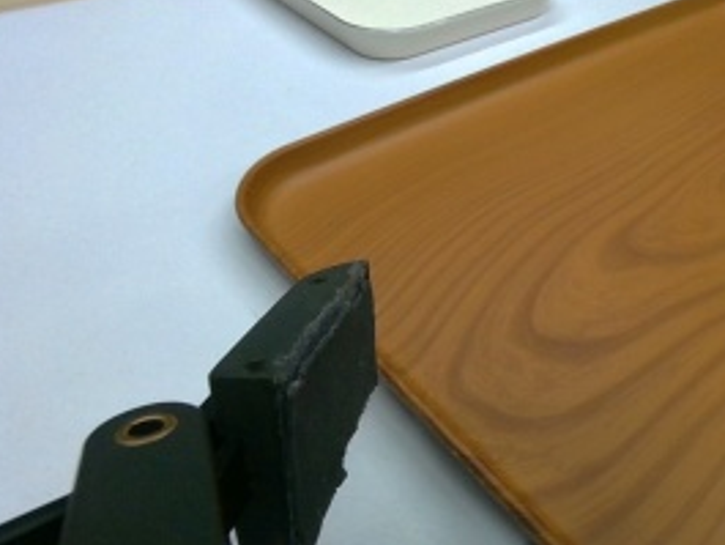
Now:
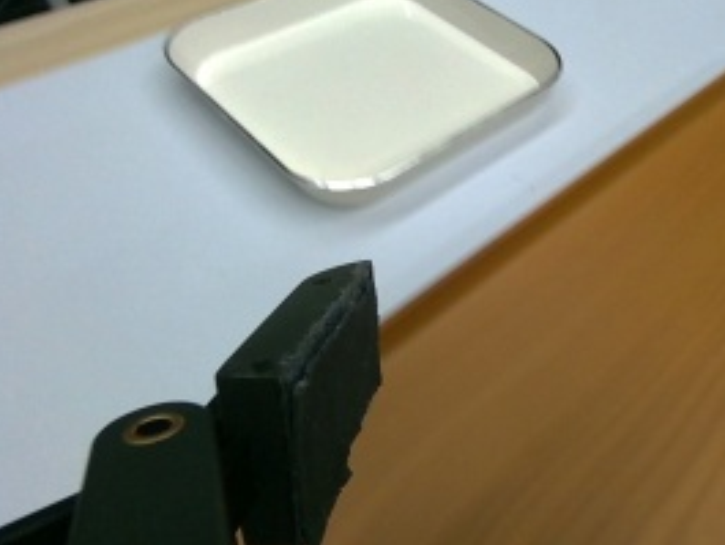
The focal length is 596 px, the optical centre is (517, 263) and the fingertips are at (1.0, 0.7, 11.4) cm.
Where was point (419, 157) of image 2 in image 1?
[442, 23]
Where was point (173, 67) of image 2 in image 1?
out of view
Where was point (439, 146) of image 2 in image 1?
[454, 16]
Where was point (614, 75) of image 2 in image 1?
[602, 0]
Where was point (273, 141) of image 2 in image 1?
[330, 7]
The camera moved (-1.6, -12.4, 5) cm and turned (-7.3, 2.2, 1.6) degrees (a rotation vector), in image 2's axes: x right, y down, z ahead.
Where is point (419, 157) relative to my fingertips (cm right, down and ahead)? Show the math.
In image 1: (442, 23)
Lens distortion: small
With the camera's turn undone = (442, 23) rotated by (7.3, -2.2, -1.6) degrees = (405, -70)
Parallax in y = -70 - 157 = -227 px
Pixels from centre = -70 - 263 = -333 px
Depth = (focal length · move down - pixels from centre · move ahead) / parallax = (596 · (-12.4) - (-333) · 5) / (-227) = (-7390.4 - (-1665)) / (-227) = -5725.4 / (-227) = 25.2 cm
Right of the camera = (x - centre x) · depth / focal length = (419 - 517) · 25.2 / 596 = -4.1 cm
Down from the camera = (y - centre y) · depth / focal length = (157 - 263) · 25.2 / 596 = -4.5 cm
Offset = (right, down, depth) - fingertips = (-4.1, -4.5, 25.2) - (1.0, 0.7, 11.4) = (-5.1, -5.2, 13.8) cm
Between the fingers? no
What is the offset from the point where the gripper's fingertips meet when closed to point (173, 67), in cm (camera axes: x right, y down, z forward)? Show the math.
In image 1: out of view, so can't triangulate
Depth by eye ≈ 27.3 cm
Right of the camera ≈ -15.9 cm
Down from the camera ≈ -9.1 cm
Offset = (right, down, depth) - fingertips = (-15.9, -9.1, 27.3) - (1.0, 0.7, 11.4) = (-16.9, -9.8, 15.9) cm
Between the fingers? no
